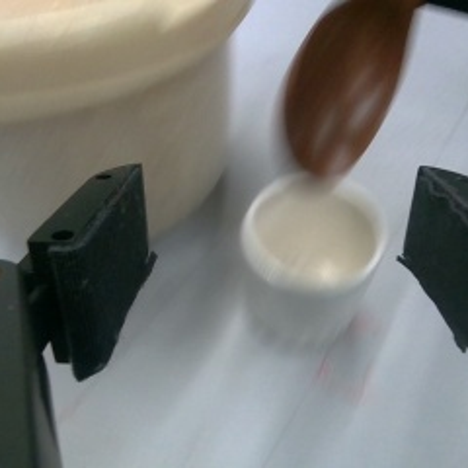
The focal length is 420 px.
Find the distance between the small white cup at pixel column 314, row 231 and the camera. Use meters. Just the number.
0.209
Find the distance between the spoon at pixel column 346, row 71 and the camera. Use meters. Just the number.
0.180
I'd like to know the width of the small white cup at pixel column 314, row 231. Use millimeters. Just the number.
59
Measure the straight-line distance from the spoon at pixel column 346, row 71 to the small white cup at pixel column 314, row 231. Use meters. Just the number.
0.074
